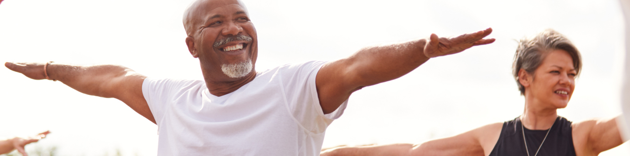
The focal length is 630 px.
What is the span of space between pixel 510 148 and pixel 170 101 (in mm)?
2086

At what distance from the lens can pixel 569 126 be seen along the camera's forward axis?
3616mm

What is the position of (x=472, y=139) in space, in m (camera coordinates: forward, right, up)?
(4.08, 1.01, -0.39)

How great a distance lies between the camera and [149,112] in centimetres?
424

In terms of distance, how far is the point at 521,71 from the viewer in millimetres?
3899

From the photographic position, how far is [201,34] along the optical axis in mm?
3793

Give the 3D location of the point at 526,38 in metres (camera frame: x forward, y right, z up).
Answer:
(3.91, 1.30, 0.24)

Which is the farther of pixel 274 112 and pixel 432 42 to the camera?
pixel 274 112

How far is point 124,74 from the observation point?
4442mm

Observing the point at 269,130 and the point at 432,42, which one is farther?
the point at 269,130

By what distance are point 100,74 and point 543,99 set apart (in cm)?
298

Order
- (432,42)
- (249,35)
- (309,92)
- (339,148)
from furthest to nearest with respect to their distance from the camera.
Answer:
(339,148), (249,35), (309,92), (432,42)

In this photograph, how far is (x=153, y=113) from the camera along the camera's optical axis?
13.5 ft

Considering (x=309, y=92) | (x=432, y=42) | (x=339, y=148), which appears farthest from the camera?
(x=339, y=148)

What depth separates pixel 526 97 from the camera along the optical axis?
389 cm

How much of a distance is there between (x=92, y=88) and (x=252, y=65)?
4.78ft

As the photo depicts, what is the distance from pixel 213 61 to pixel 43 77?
1762mm

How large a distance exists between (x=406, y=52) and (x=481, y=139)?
1.70 meters

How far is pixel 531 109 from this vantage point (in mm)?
3834

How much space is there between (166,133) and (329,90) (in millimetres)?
1340

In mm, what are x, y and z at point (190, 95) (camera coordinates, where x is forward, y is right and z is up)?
(3889, -775, -109)

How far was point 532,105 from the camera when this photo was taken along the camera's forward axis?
3.82 metres

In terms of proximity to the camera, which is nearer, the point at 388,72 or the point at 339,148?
the point at 388,72
